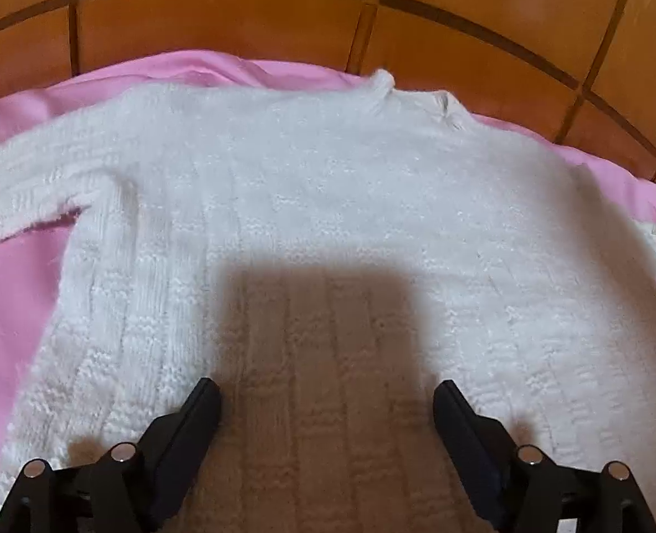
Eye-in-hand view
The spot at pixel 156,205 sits 160 mm from the camera.
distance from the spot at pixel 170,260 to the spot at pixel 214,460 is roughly 87 mm
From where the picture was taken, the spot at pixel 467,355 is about 135 mm away.
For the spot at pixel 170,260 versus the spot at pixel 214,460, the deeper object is the spot at pixel 170,260.
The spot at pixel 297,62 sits 397 mm from the camera.
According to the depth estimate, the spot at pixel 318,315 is 137 mm from the camera.
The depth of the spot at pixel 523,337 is 147 mm.
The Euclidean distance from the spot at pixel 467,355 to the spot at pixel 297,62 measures 420 mm.
